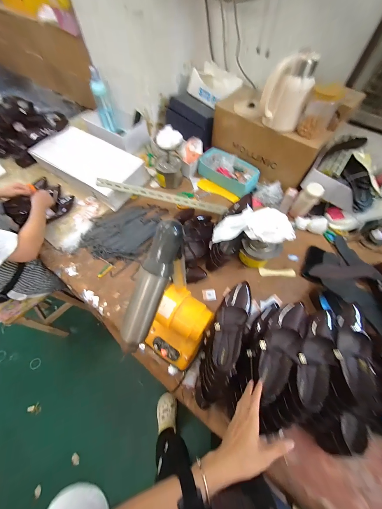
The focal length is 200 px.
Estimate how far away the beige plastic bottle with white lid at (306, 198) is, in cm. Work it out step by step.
Edge pixels: (320, 184), (290, 217)
Actual size ~ 19.2 cm
Size in pixels = sqrt((320 - 290)**2 + (217 - 184)**2) = 45 px
Depth = focal length * actual size / size in pixels = 200 * 19.2 / 45 = 85.3 cm
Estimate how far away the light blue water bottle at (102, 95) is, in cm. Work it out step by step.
Edge pixels: (92, 65), (112, 132)
Actual size ~ 39.2 cm
Size in pixels = sqrt((112 - 92)**2 + (132 - 65)**2) = 70 px
Depth = focal length * actual size / size in pixels = 200 * 39.2 / 70 = 112.0 cm
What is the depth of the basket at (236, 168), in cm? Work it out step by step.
Edge pixels: (200, 157), (256, 187)
Actual size ~ 32.3 cm
Size in pixels = sqrt((256 - 200)**2 + (187 - 157)**2) = 64 px
Depth = focal length * actual size / size in pixels = 200 * 32.3 / 64 = 100.9 cm
